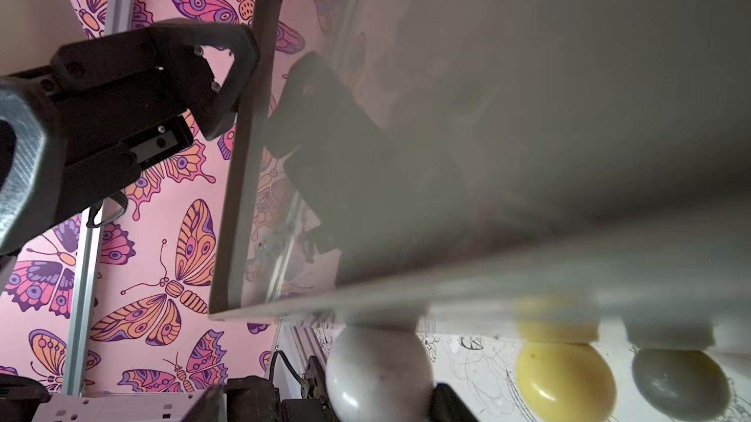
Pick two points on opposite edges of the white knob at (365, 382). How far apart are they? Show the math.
Physical size ≈ 2.5 cm
Opposite edges: (327, 386), (433, 376)
Size in pixels = √((433 − 327)² + (386 − 376)²) = 106 px
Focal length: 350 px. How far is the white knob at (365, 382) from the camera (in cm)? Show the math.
Distance = focal length × physical size ÷ size in pixels = 350 × 2.5 ÷ 106 = 8.3 cm
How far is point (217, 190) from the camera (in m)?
0.673
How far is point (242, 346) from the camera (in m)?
0.781
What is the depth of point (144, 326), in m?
0.701
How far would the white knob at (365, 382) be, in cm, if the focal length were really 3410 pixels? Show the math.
Distance = focal length × physical size ÷ size in pixels = 3410 × 2.5 ÷ 106 = 80.4 cm
